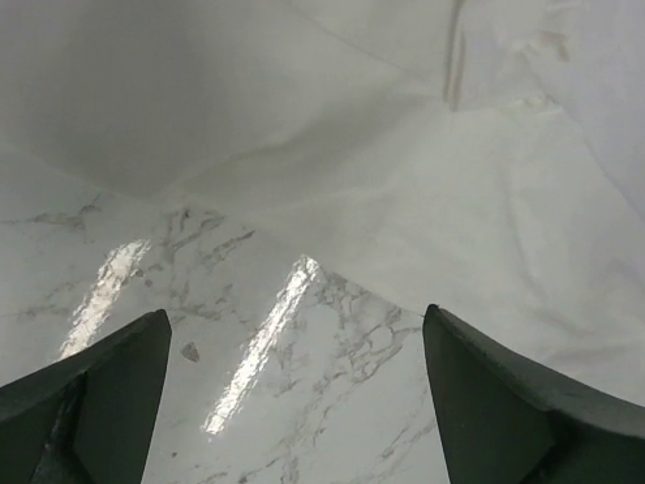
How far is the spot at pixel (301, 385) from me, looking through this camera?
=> 25.1cm
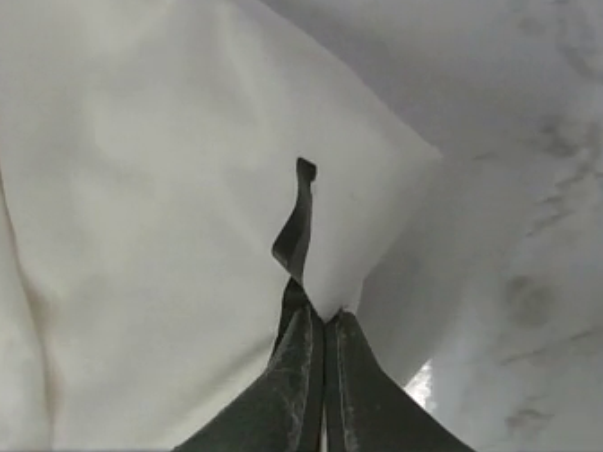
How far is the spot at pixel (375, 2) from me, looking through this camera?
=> 18.7cm
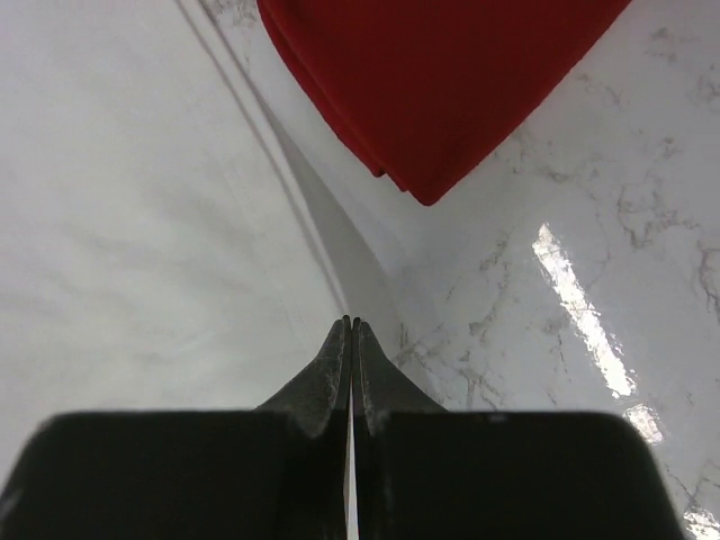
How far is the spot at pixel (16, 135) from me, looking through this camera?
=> 21.6cm
